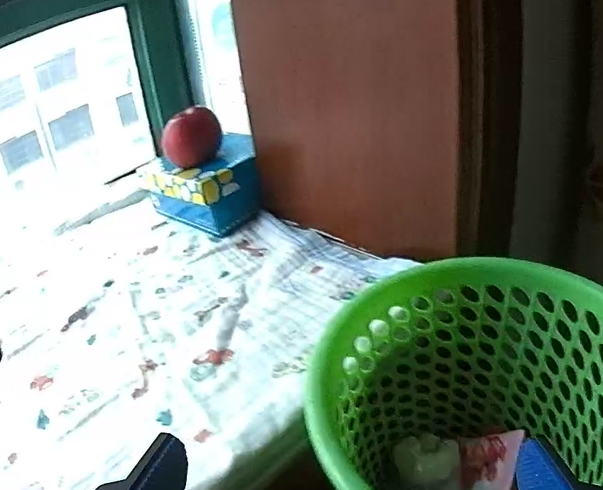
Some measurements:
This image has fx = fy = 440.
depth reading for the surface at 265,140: 538 mm
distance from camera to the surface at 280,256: 503 mm
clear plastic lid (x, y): no clear plastic lid visible
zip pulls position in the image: not in frame
